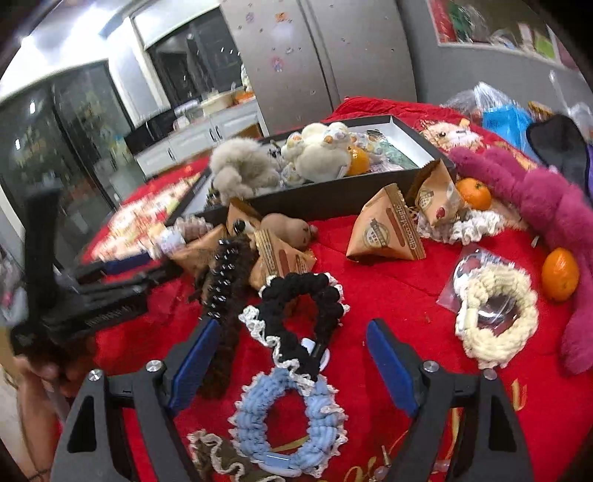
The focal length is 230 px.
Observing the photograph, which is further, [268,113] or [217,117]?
[217,117]

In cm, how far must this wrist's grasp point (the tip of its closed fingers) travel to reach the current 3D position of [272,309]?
2.6

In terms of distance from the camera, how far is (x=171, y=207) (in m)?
0.361

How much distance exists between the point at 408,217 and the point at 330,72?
46.52 inches

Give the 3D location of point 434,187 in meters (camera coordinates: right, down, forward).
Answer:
(0.106, -0.051, 0.140)

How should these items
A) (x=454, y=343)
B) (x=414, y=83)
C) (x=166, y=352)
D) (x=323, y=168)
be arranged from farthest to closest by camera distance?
(x=414, y=83) > (x=323, y=168) > (x=166, y=352) > (x=454, y=343)

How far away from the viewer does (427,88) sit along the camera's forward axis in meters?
0.804

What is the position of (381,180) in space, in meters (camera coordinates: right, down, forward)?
(0.075, -0.064, 0.174)

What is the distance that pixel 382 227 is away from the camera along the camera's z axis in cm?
14.6

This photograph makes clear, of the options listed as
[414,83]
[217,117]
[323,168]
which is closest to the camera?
[323,168]

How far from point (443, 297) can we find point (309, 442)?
0.117 m

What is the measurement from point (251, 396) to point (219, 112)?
184.4cm

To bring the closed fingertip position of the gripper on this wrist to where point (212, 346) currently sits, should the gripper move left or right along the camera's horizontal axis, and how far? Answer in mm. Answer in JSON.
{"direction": "left", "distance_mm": 40}

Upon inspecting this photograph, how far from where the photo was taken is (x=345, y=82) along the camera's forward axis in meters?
0.910

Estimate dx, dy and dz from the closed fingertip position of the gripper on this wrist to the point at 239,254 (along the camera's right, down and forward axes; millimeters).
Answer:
(-39, -37, 33)

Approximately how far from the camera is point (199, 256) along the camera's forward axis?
172mm

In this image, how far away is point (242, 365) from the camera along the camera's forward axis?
0.131 meters

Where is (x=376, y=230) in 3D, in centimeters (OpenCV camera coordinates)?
(5.8, -1.8, 14.7)

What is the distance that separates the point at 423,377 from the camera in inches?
2.57

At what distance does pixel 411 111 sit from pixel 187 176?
0.532m

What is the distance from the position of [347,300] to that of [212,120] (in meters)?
1.790

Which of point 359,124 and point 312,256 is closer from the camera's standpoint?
point 312,256

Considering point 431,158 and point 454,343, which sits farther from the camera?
point 431,158

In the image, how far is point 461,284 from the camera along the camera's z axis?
0.118 m

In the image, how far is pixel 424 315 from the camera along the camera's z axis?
0.120 metres

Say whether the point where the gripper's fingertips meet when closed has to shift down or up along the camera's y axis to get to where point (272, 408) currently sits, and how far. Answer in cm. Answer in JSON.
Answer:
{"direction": "down", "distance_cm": 4.9}

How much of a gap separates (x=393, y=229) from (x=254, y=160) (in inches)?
5.88
